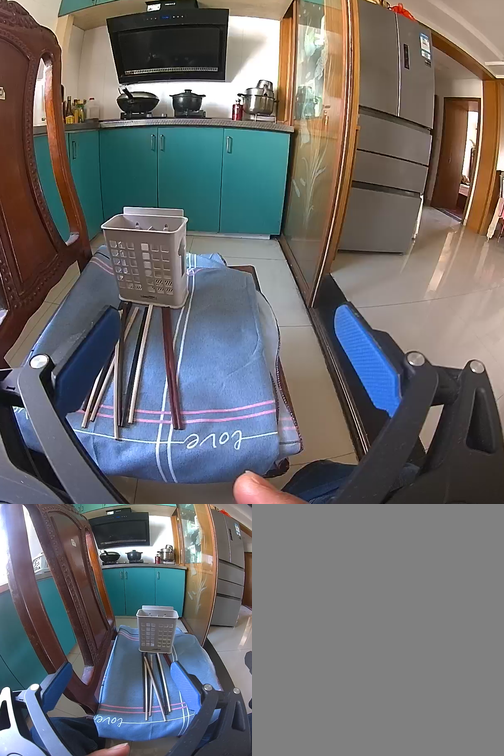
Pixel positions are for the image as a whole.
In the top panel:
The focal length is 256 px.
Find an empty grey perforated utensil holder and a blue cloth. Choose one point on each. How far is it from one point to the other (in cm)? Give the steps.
Empty grey perforated utensil holder: pixel (149, 261), depth ≈ 41.1 cm
Blue cloth: pixel (216, 338), depth ≈ 38.2 cm
Difference across the image ≈ 16.4 cm
Depth difference = 41.1 - 38.2 = 2.9 cm
Total distance = sqrt(difference across the image^2 + depth difference^2) = sqrt(16.4^2 + 2.9^2) = 16.7 cm
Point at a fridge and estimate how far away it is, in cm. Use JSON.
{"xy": [391, 142], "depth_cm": 133.9}
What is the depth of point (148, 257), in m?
0.408
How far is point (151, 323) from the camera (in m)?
0.404
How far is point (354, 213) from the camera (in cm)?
152.0
